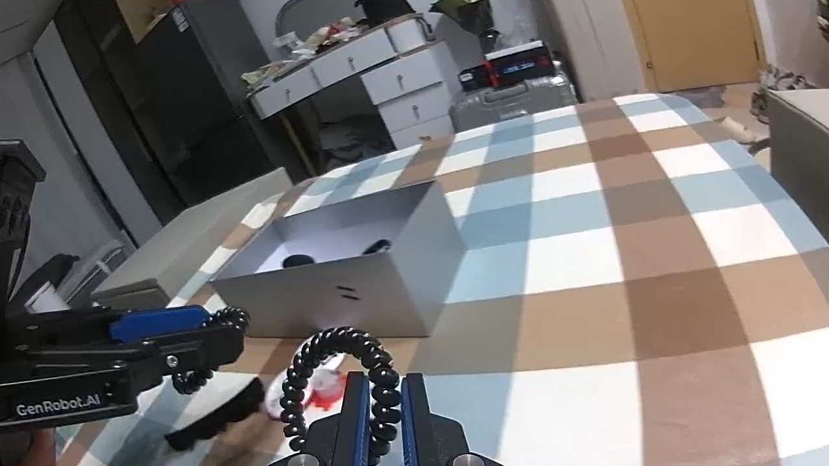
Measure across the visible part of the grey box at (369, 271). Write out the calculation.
True size ≈ 19.1 cm
Edges: (232, 305), (464, 248)
Size in pixels = √((464 - 232)² + (305 - 248)²) = 239 px
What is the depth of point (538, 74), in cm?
120.2
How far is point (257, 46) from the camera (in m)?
2.029
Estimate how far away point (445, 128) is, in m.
1.678
